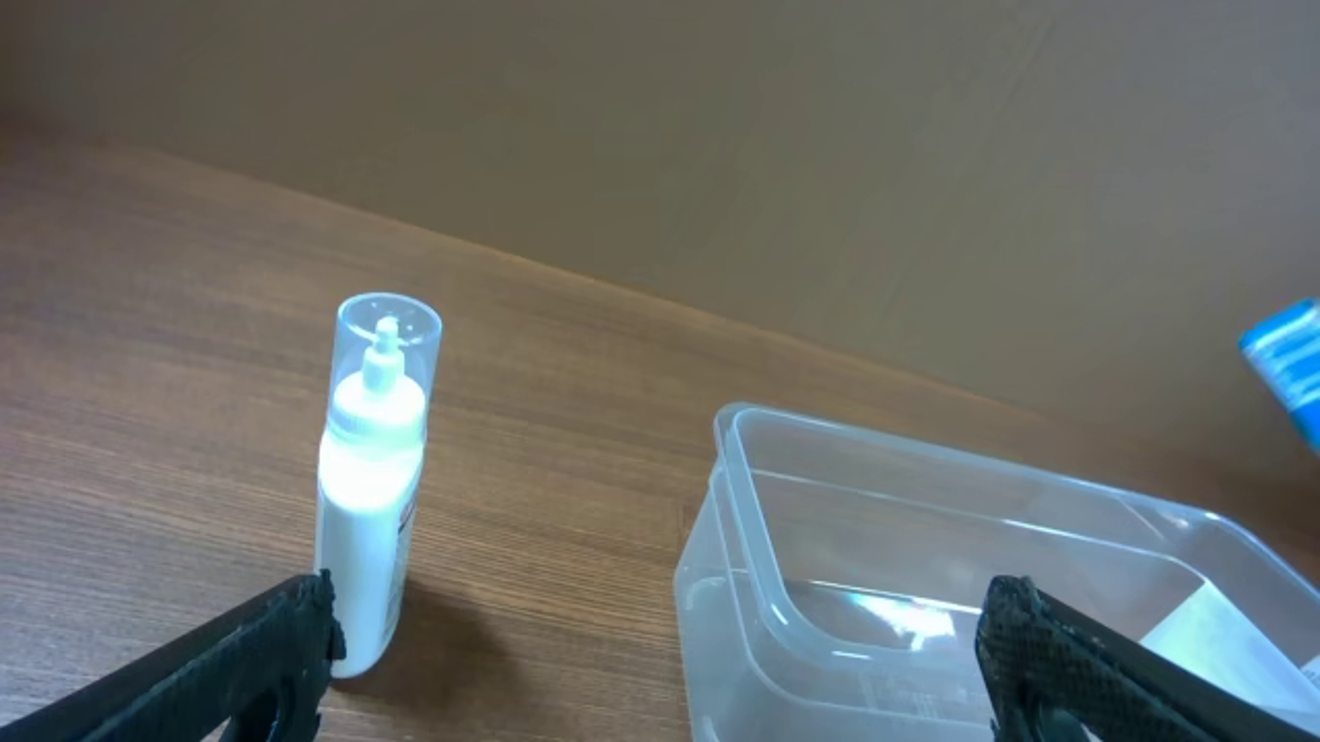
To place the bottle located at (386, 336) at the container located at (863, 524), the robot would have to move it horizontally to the right in the image.
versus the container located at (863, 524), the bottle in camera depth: closer
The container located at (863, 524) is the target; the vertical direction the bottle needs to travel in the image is down.
